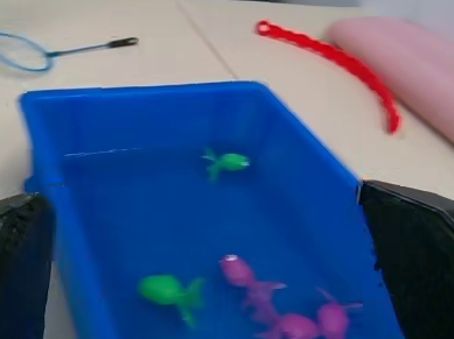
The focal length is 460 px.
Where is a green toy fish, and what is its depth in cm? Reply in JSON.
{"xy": [231, 162], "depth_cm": 36.6}
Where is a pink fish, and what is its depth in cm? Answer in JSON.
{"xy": [333, 318], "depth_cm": 25.8}
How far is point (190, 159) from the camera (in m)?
0.369
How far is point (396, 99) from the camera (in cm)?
57.9
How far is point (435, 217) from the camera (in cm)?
7.3
